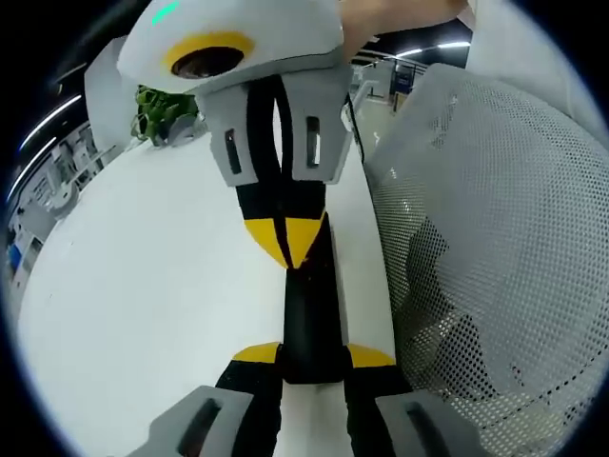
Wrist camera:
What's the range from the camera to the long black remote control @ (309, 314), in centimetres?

12.8 centimetres.

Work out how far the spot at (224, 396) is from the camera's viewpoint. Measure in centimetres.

5.0 centimetres.

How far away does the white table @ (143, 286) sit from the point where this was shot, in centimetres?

14.9 centimetres.

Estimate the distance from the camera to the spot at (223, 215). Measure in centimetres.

21.6 centimetres.

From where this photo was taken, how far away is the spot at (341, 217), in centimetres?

21.3 centimetres.

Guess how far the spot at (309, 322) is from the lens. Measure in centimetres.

12.5 centimetres.

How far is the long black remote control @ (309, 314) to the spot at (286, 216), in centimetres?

6.5 centimetres.

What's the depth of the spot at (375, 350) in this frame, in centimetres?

9.0 centimetres.

